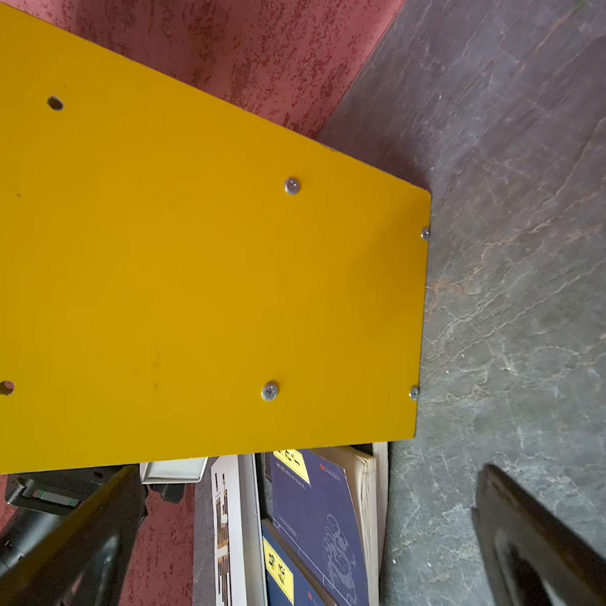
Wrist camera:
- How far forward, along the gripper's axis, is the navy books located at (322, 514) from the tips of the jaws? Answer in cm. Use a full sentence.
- Along the tool axis, the navy books located at (322, 514) sits beyond the tool tip by 14.0 centimeters.
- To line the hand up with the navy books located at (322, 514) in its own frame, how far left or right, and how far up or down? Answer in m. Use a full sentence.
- The gripper should go 0.020 meters to the right and 0.234 meters down.
